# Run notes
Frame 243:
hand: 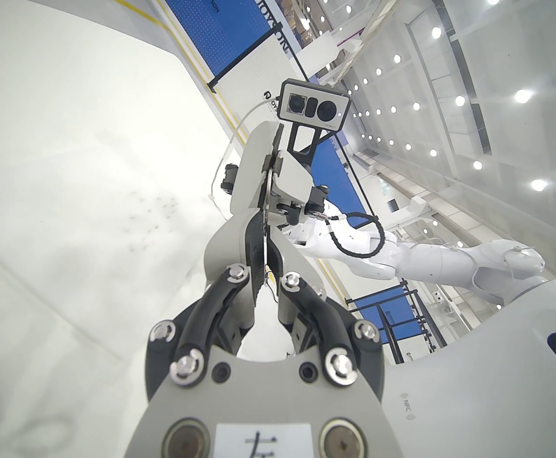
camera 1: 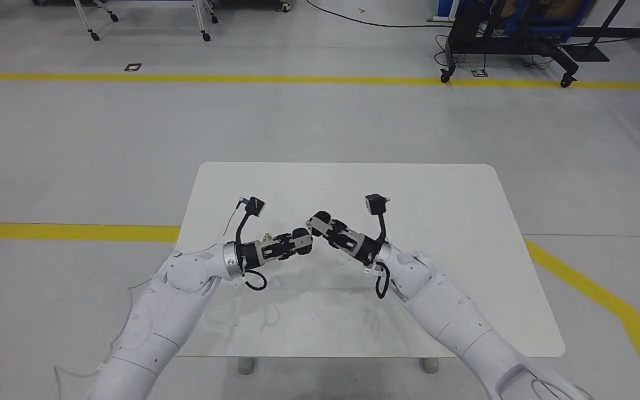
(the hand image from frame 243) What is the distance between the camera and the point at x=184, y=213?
about 0.35 m
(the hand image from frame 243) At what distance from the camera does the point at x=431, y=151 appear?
about 5.00 m
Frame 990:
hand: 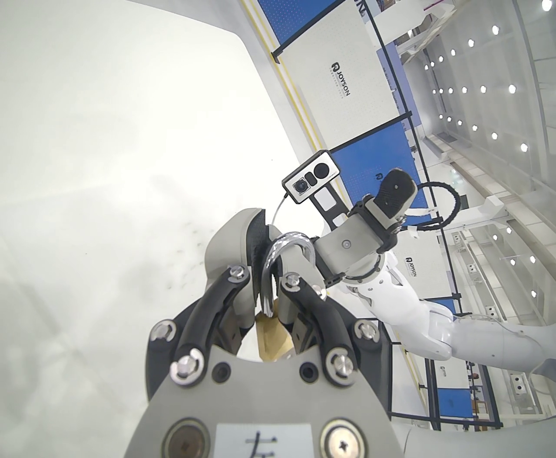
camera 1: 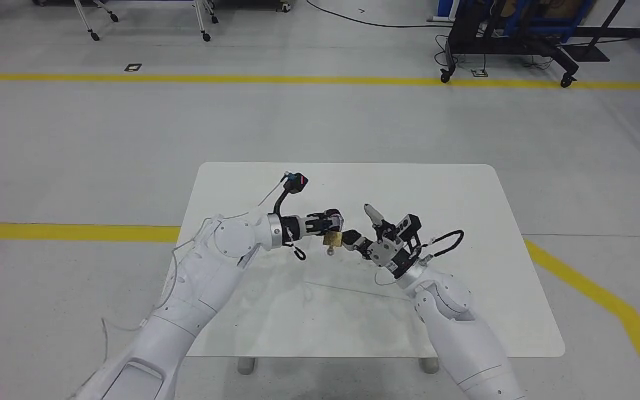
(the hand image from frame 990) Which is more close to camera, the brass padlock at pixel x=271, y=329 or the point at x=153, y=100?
the brass padlock at pixel x=271, y=329
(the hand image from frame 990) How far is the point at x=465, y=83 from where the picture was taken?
about 4.42 m
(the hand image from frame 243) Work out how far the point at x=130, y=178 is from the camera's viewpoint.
about 0.27 m
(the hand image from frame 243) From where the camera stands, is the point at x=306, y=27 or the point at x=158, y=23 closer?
the point at x=158, y=23
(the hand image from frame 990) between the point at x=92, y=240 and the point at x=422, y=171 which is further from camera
the point at x=422, y=171
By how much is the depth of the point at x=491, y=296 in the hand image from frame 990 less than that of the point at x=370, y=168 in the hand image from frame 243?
2.23 m
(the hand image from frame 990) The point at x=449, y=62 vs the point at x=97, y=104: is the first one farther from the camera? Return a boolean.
true
